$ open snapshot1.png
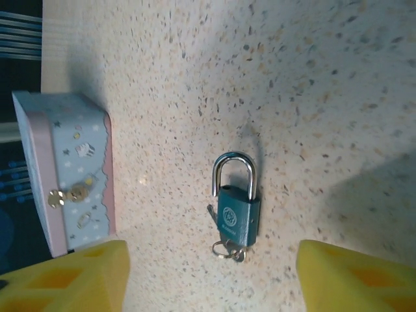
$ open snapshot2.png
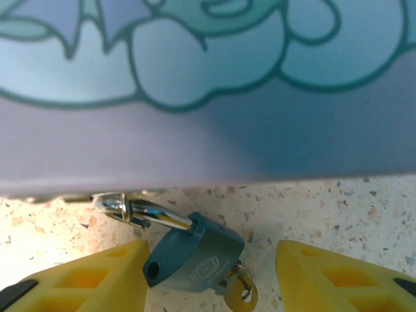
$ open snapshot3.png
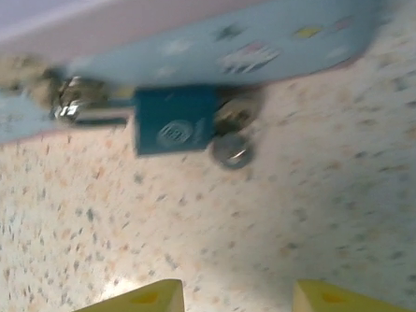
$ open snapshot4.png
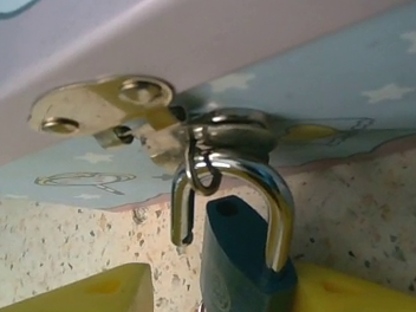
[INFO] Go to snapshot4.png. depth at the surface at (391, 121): 7.5 cm.
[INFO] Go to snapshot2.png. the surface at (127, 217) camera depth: 6.5 cm.
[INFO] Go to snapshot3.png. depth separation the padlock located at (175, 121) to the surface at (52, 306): 4.1 cm.
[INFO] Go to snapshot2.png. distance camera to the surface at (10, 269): 9.4 cm.
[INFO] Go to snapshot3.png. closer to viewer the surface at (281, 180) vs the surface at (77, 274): The surface at (281, 180).
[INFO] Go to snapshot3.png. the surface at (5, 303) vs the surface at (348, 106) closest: The surface at (348, 106).
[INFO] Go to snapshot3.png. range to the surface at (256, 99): 12.8 cm.
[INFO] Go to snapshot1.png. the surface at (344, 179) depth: 9.3 cm.
